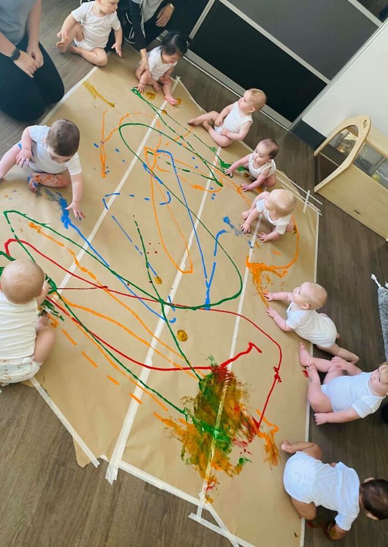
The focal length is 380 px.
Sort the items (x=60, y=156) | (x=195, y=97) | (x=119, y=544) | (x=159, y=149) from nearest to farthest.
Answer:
(x=119, y=544) → (x=60, y=156) → (x=159, y=149) → (x=195, y=97)

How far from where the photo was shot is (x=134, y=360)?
1.25m

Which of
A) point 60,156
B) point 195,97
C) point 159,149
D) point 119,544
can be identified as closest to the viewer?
point 119,544

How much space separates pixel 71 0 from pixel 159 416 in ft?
7.35

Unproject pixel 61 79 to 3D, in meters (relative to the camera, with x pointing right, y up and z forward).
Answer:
(-0.61, 0.90, 1.77)

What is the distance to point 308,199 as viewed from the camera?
2.37m

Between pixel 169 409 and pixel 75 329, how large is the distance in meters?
0.39

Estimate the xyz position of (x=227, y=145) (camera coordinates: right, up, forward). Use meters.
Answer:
(0.19, 0.73, 2.18)

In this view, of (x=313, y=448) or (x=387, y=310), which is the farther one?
(x=387, y=310)

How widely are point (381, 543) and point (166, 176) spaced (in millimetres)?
1698

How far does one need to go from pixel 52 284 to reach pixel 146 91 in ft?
4.31

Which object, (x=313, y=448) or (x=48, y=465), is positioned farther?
(x=313, y=448)

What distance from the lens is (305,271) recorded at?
77.2 inches

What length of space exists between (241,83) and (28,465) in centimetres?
259

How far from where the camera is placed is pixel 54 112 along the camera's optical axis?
1635mm

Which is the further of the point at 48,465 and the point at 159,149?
the point at 159,149

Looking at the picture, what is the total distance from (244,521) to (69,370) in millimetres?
703

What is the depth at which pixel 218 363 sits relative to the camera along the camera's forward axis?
1394 mm

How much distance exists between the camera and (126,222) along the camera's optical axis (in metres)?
1.53

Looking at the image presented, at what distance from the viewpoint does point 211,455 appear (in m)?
1.21

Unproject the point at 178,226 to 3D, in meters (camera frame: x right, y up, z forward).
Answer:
(-0.07, 0.20, 1.66)

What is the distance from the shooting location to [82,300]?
4.16 ft

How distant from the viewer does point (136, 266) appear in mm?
1438
